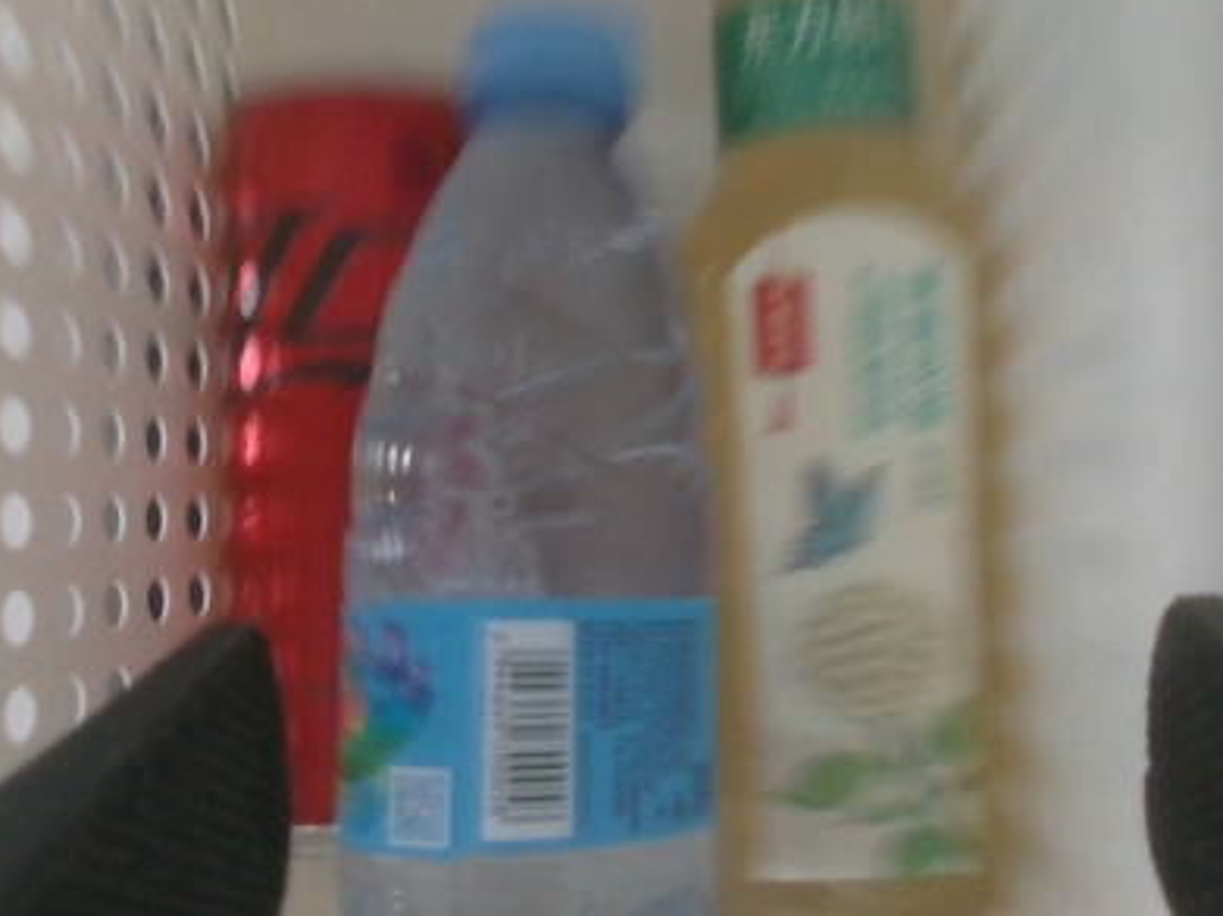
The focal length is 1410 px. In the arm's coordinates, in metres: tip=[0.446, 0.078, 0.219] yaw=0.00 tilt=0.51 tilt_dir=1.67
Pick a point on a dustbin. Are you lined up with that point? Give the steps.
Dustbin: at (42, 354)
Spot straight below the gripper: (752, 615)
Offset right in the image ≈ -0.122 m
Offset up in the image ≈ 0.052 m
Image right, in the arm's axes = (cos(yaw), sin(yaw)) = (cos(0.00), sin(0.00)) = (1.000, 0.000)
Image up, in the arm's axes = (-sin(yaw), cos(yaw)) = (0.000, 1.000)
Move = offset right * image right + offset up * image up = -0.122 * (1.000, 0.000) + 0.052 * (0.000, 1.000) = (-0.122, 0.052) m
Goal = tip + move = (0.446, 0.078) + (-0.122, 0.052) = (0.324, 0.130) m
Length of the move = sqrt((-0.122)^2 + 0.052^2) = 0.133 m
Lined up (within 0.02 m)? 0.133 >= 0.02, so no
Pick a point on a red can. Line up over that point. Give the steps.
Red can: at (311, 479)
Spot straight below the gripper: (752, 615)
Offset right in the image ≈ -0.089 m
Offset up in the image ≈ 0.030 m
Image right, in the arm's axes = (cos(yaw), sin(yaw)) = (cos(0.00), sin(0.00)) = (1.000, 0.000)
Image up, in the arm's axes = (-sin(yaw), cos(yaw)) = (0.000, 1.000)
Move = offset right * image right + offset up * image up = -0.089 * (1.000, 0.000) + 0.030 * (0.000, 1.000) = (-0.089, 0.030) m
Goal = tip + move = (0.446, 0.078) + (-0.089, 0.030) = (0.357, 0.108) m
Length of the move = sqrt((-0.089)^2 + 0.030^2) = 0.094 m
Lined up before the move (within 0.02 m)? 0.094 >= 0.02, so no
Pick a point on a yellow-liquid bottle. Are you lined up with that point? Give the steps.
Yellow-liquid bottle: at (852, 511)
Spot straight below the gripper: (752, 615)
Offset right in the image ≈ 0.018 m
Offset up in the image ≈ 0.017 m
Image right, in the arm's axes = (cos(yaw), sin(yaw)) = (cos(0.00), sin(0.00)) = (1.000, 0.000)
Image up, in the arm's axes = (-sin(yaw), cos(yaw)) = (0.000, 1.000)
Move = offset right * image right + offset up * image up = 0.018 * (1.000, 0.000) + 0.017 * (0.000, 1.000) = (0.018, 0.017) m
Goal = tip + move = (0.446, 0.078) + (0.018, 0.017) = (0.464, 0.095) m
Length of the move = sqrt(0.018^2 + 0.017^2) = 0.025 m
Lined up (within 0.02 m)? 0.025 >= 0.02, so no
